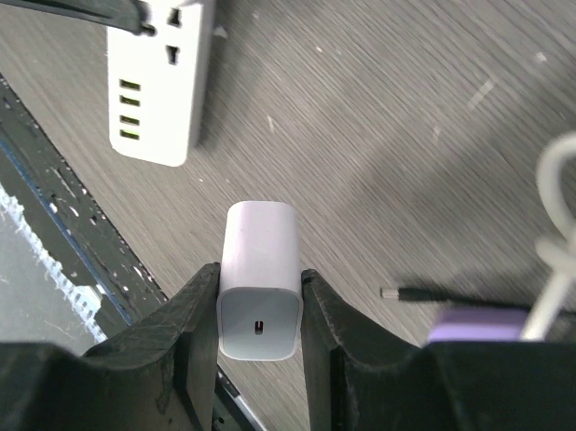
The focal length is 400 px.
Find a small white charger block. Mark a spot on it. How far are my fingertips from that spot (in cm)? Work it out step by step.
Where the fingertips would meet: at (261, 277), depth ≈ 14.9 cm
Small white charger block: at (258, 270), depth ≈ 13.0 cm
Forward = object depth − fingertip depth = 13.0 − 14.9 = -1.9 cm
Right of the fingertips ≈ 0.0 cm
Down from the fingertips ≈ -0.4 cm
Distance = √(forward² + right² + down²) = √((-1.9)² + 0.0² + (-0.4)²) = 1.9 cm
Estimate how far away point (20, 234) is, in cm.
43.7
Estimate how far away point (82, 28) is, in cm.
30.8
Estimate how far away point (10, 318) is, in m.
0.511
